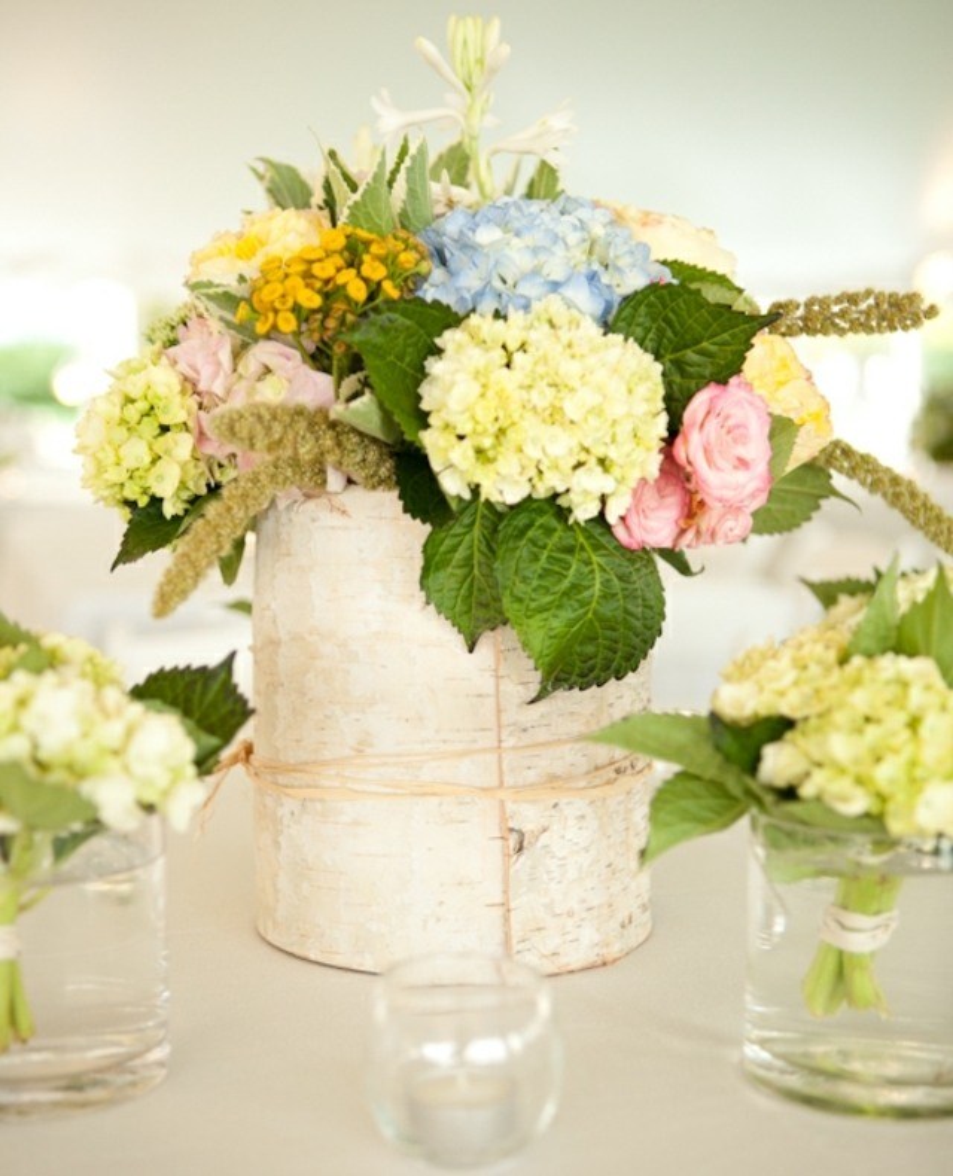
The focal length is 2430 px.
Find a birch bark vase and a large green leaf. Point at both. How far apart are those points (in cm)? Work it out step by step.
Birch bark vase: at (428, 733), depth ≈ 105.0 cm
Large green leaf: at (577, 597), depth ≈ 100.9 cm
Difference in the image plane ≈ 8.6 cm
Depth difference = 105.0 − 100.9 = 4.1 cm
Total distance = √(difference in the image plane² + depth difference²) = √(8.6² + 4.1²) = 9.5 cm
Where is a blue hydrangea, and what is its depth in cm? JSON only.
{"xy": [535, 258], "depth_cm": 100.4}
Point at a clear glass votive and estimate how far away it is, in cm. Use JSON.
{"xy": [463, 1057], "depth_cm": 86.2}
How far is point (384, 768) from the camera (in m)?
1.055
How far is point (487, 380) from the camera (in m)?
0.974
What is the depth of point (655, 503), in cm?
102.2
